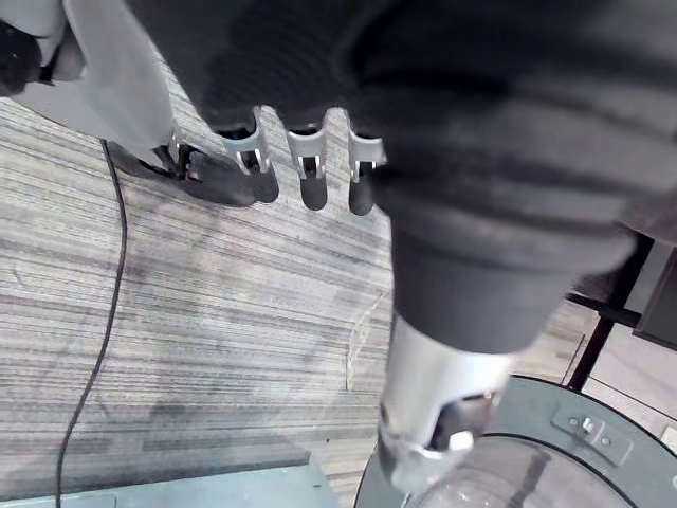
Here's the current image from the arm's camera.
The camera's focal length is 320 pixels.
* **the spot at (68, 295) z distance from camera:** 42.0 cm
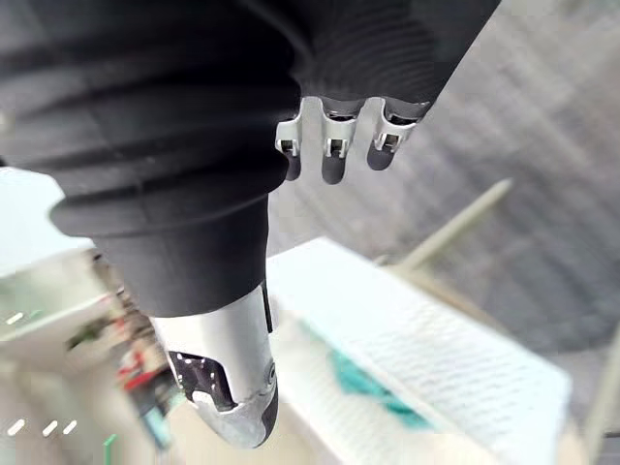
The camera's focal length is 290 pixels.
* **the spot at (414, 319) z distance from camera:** 28.4 cm
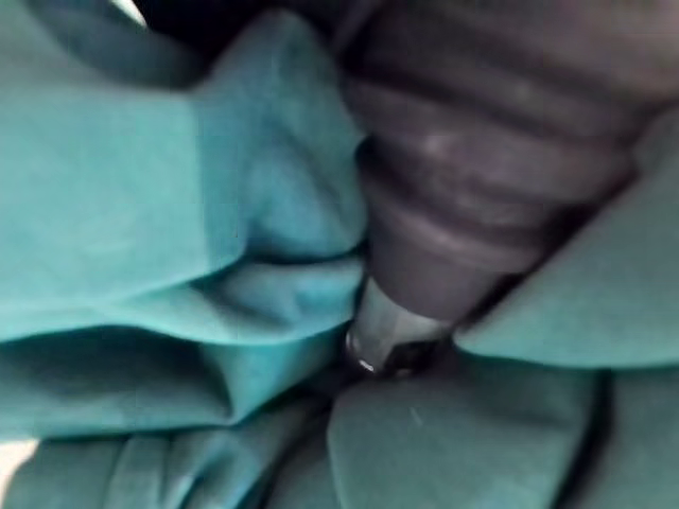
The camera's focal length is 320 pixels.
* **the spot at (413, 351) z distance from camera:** 7.4 cm
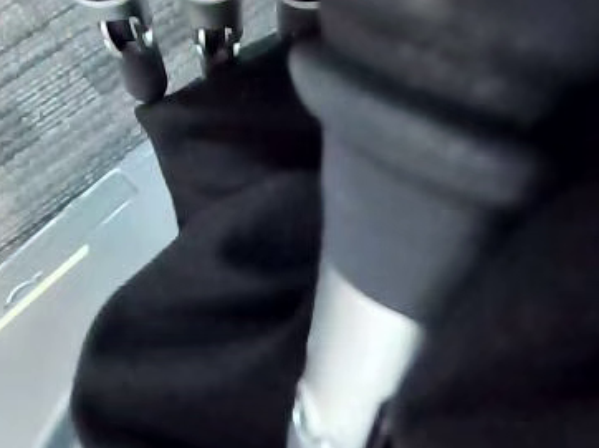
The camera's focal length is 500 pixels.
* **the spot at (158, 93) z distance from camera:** 14.0 cm
